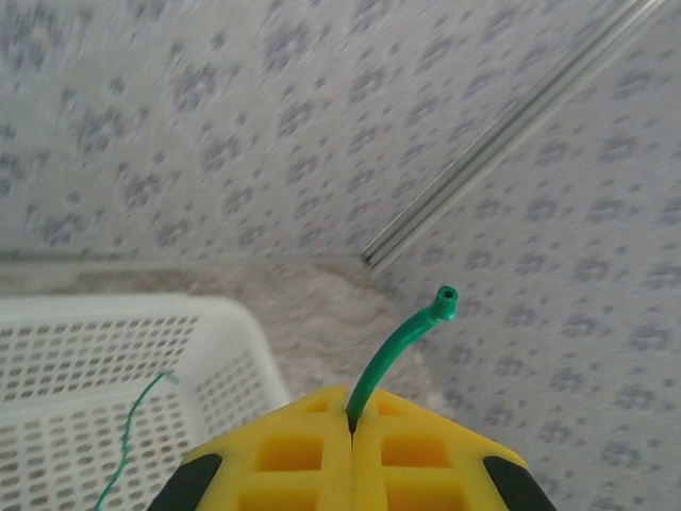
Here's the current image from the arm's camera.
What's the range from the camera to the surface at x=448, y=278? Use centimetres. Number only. 75.4
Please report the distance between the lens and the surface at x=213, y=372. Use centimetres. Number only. 40.0
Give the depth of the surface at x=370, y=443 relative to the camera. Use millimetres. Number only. 67
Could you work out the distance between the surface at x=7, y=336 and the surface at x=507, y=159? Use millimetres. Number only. 671
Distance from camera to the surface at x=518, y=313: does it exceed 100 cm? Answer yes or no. no
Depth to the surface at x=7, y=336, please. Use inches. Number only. 11.1
